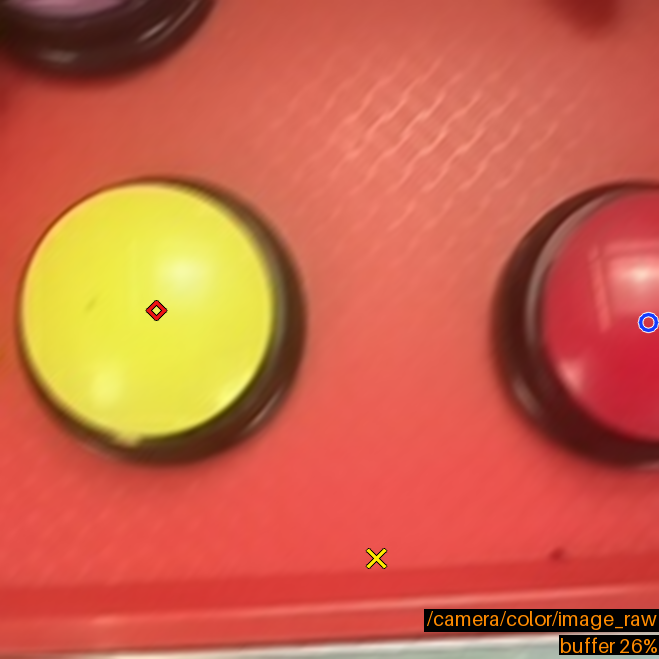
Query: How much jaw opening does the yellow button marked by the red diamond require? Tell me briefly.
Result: 8.2 cm or so.
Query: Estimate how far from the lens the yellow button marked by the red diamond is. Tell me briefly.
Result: Its depth is about 26.1 cm.
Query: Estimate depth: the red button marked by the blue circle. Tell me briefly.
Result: I'd estimate 25.8 cm.
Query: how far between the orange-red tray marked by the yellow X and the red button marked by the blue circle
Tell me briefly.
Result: Straight line: 10.7 cm.
